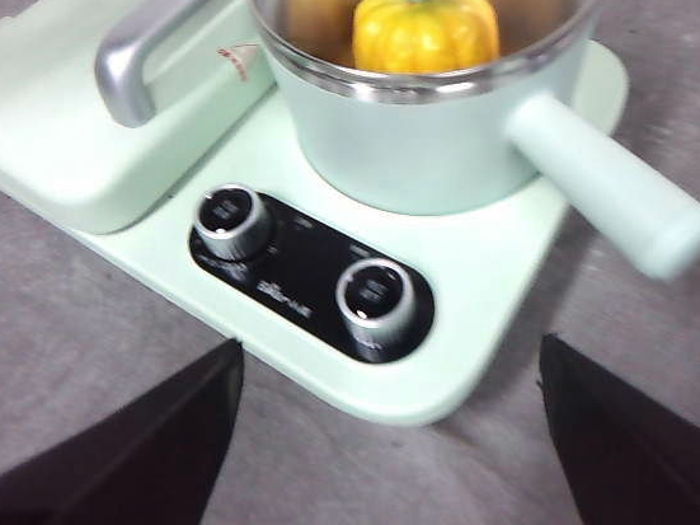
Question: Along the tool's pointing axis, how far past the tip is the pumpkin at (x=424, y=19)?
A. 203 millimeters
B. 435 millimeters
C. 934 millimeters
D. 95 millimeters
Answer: A

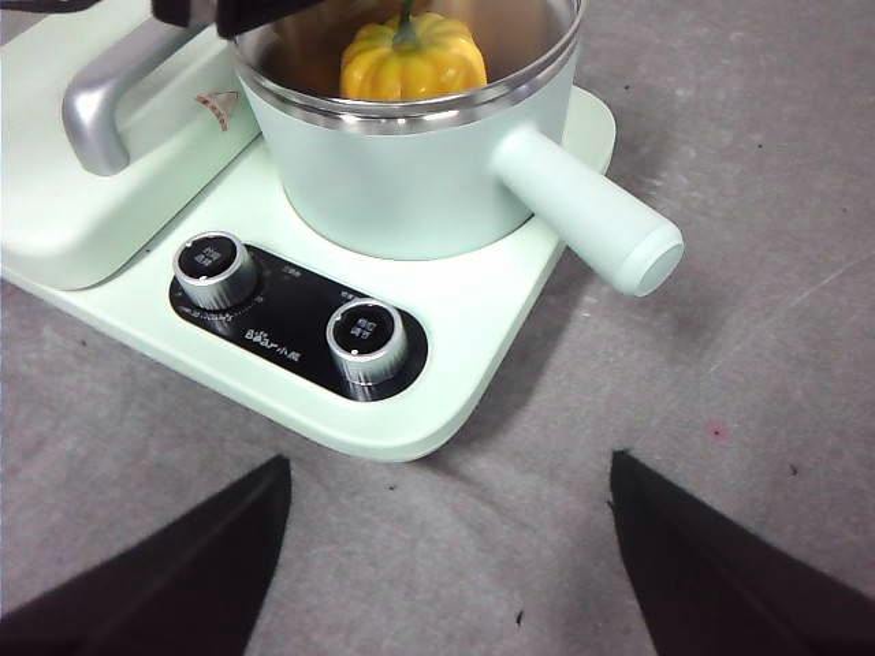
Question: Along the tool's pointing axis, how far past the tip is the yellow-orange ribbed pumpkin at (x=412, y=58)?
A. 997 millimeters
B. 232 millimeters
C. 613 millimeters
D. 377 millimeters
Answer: B

